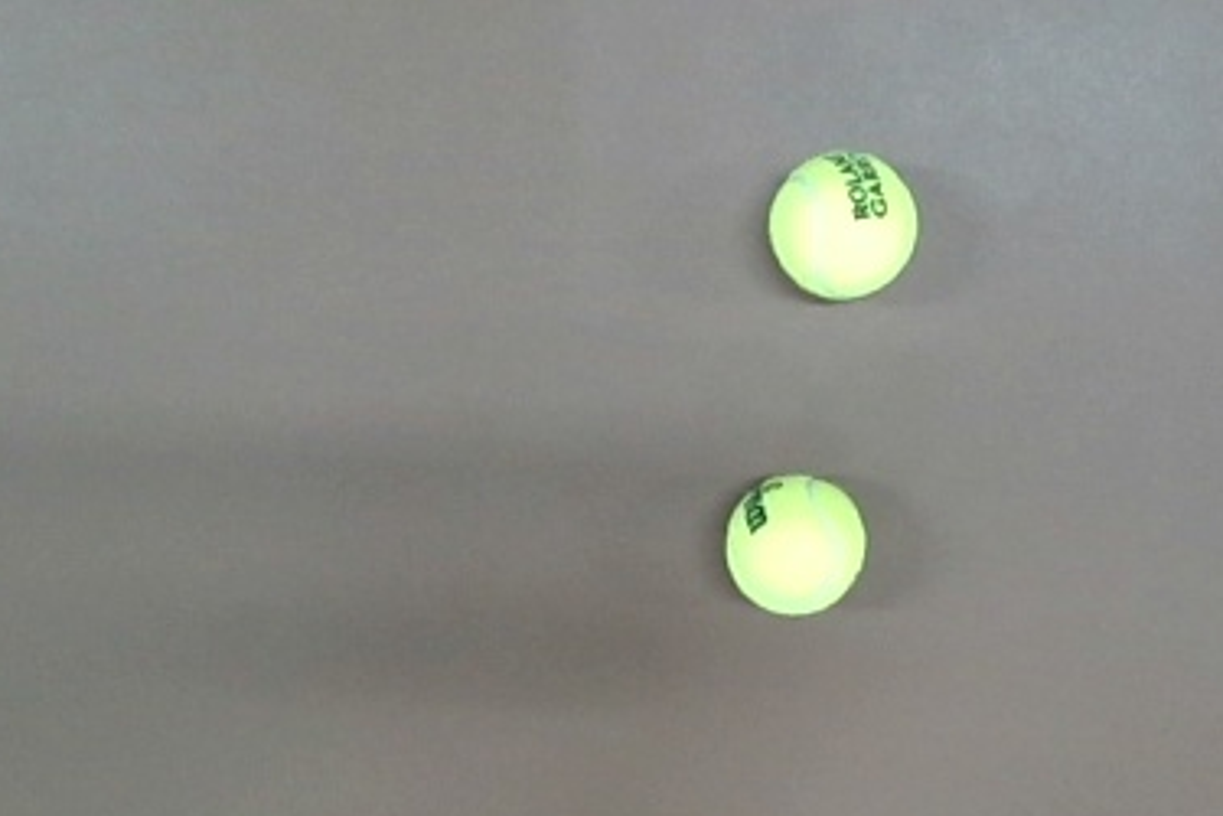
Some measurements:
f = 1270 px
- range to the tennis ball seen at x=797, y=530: 23.1 inches
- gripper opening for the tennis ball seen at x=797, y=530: 2.5 inches
